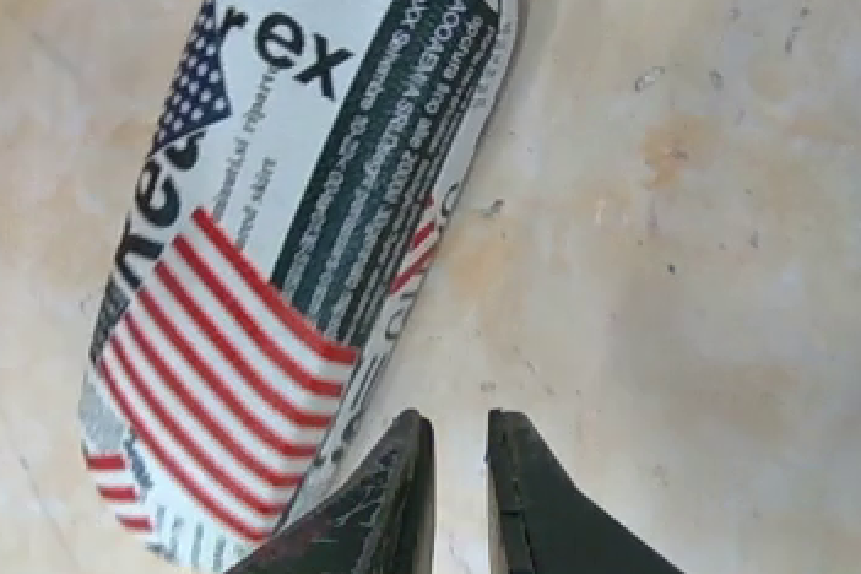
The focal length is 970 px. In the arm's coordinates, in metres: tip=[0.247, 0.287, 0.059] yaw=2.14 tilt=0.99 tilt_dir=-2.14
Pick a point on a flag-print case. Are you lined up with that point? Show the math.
Flag-print case: at (344, 65)
Where the gripper would land if lowered vertically: (602, 399)
Offset right in the picture ~ -0.036 m
Offset up in the picture ~ 0.063 m
Picture right, in the arm's axes = (cos(yaw), sin(yaw)) = (cos(2.14), sin(2.14)) = (-0.539, 0.842)
Picture up, in the arm's axes = (-sin(yaw), cos(yaw)) = (-0.842, -0.539)
Move = offset right * picture right + offset up * picture up = -0.036 * (-0.539, 0.842) + 0.063 * (-0.842, -0.539) = (-0.034, -0.064) m
New position = tip + move = (0.247, 0.287) + (-0.034, -0.064) = (0.213, 0.223) m
Length of the move = sqrt((-0.034)**2 + (-0.064)**2) = 0.072 m
Lined up (within 0.02 m)? 0.072 >= 0.02, so no
